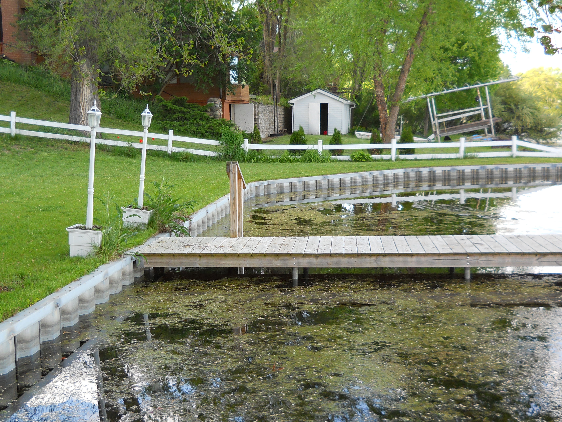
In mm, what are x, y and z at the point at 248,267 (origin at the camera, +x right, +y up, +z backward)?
(-437, -758, -7709)

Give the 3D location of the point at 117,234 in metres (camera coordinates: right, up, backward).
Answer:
(-2.10, -0.30, -7.36)

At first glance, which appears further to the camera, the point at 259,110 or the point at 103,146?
the point at 259,110

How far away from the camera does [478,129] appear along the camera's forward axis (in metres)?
34.1

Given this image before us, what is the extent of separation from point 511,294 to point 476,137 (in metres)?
25.8

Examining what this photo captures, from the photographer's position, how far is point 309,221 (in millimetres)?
11708

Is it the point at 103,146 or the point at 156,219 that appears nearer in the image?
the point at 156,219

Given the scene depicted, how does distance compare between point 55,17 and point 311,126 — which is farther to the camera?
point 311,126

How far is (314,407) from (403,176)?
1642cm

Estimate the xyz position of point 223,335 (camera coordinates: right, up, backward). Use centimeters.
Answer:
(-55, -120, -549)

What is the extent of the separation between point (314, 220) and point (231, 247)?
4389 mm

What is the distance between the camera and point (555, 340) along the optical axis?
5359 millimetres

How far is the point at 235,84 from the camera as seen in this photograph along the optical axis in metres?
29.5

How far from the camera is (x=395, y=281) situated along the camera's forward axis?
7405 mm

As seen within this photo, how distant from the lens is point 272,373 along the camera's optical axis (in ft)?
15.2

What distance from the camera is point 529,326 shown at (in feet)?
18.8

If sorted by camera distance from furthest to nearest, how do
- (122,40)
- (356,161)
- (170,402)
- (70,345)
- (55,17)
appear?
(356,161) → (122,40) → (55,17) → (70,345) → (170,402)

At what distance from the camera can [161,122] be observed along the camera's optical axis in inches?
1030

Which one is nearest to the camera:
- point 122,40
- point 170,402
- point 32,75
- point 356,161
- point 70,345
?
point 170,402

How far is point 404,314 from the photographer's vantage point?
609 cm

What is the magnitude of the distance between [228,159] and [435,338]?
15332 mm

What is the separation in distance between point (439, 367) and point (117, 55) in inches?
615

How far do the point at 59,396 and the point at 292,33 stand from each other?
34.2 metres
